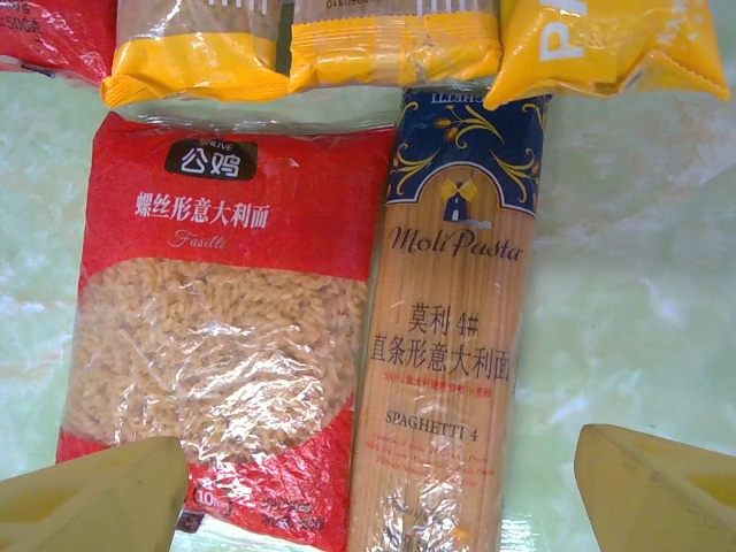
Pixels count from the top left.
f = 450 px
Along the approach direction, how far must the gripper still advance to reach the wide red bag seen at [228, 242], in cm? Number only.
15.3

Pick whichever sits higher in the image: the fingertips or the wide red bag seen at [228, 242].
the wide red bag seen at [228, 242]

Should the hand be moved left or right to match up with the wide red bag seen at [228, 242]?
left

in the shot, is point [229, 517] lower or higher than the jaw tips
lower

